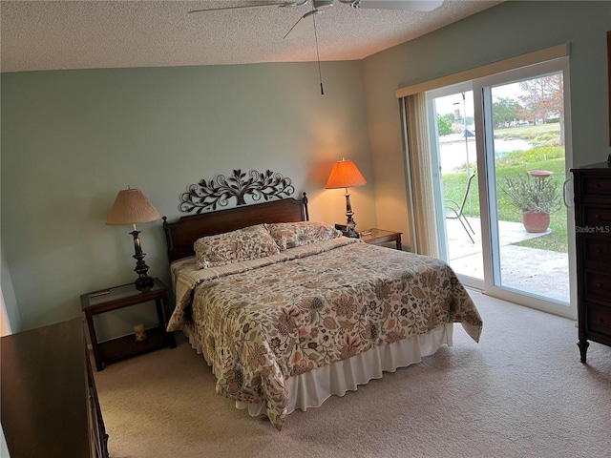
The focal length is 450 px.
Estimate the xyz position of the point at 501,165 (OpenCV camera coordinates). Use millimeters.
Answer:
(1687, -546, 3869)

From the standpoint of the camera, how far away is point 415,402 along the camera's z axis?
8.70 feet

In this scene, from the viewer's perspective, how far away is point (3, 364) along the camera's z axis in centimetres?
168

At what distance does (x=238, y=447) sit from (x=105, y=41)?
271 centimetres

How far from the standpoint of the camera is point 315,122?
188 inches

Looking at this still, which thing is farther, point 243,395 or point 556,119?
point 556,119

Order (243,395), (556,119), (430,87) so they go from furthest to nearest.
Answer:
(430,87) → (556,119) → (243,395)

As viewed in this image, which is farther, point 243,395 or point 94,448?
point 243,395

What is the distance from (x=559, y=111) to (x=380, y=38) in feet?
5.36

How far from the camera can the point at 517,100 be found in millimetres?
3619

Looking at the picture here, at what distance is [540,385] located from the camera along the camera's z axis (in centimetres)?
266

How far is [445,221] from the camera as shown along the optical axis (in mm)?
4656

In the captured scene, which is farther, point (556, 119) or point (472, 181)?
point (472, 181)

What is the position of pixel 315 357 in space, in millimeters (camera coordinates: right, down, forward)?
(59, 760, 2664)

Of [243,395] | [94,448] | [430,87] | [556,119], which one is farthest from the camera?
[430,87]

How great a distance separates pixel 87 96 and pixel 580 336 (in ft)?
13.4

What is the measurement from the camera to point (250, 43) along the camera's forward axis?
3.56m

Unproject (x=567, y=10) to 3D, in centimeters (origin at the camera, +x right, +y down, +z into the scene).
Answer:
(178, -148, 305)

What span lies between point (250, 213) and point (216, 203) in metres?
0.34

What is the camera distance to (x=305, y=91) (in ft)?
15.4

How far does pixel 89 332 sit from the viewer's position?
3.72 meters

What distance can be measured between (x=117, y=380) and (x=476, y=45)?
3887 millimetres

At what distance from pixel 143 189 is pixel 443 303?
2.71 m
